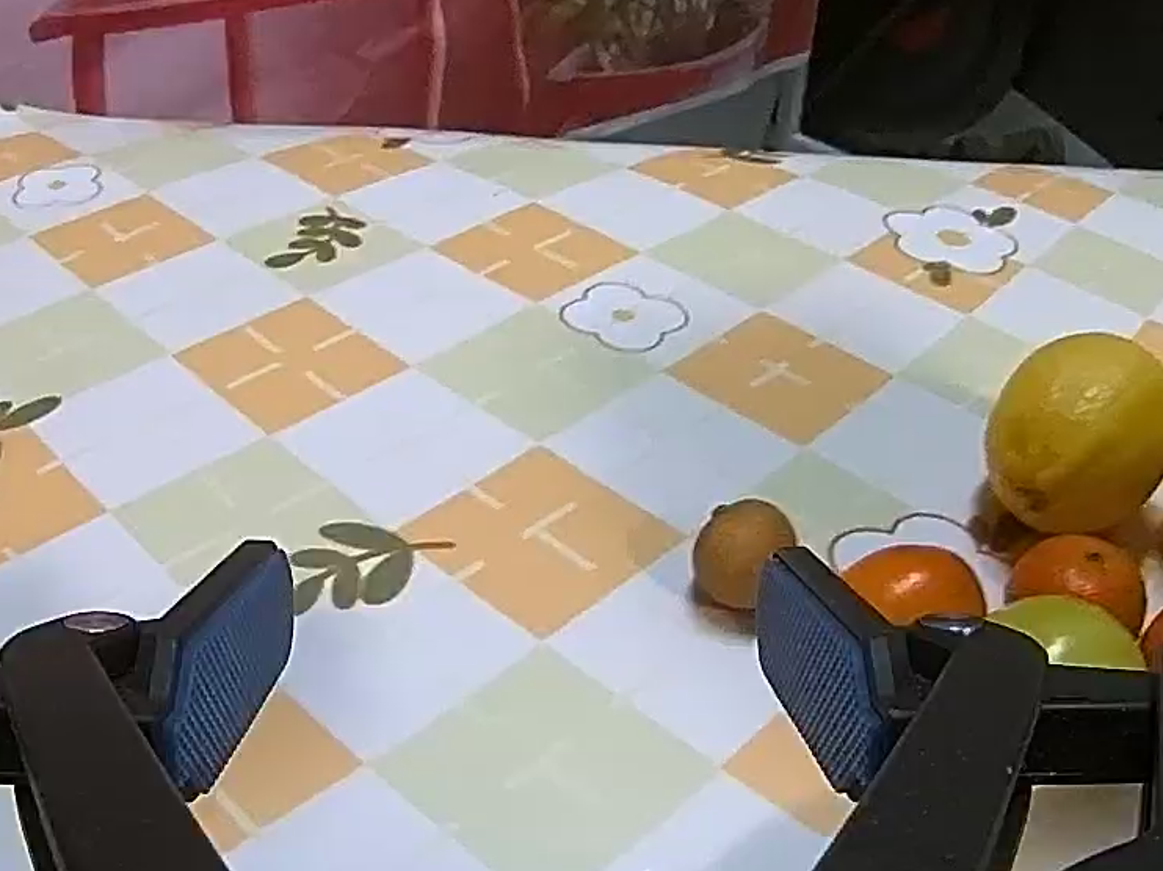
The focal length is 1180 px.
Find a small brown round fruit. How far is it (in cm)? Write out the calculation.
Location: (729, 544)
Endpoints: (707, 600), (768, 504)
Span in the image = √((768 - 707)² + (600 - 504)²) = 114 px
Physical span ≈ 2.9 cm
Distance = focal length × physical span / span in the image = 1180 × 2.9 / 114 = 30.0 cm
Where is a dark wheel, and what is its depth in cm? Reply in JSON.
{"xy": [913, 83], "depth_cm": 143.7}
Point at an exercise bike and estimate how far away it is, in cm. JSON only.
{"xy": [947, 13], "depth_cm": 136.8}
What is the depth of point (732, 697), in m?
0.268
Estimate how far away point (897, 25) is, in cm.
141.8
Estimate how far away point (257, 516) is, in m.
0.316
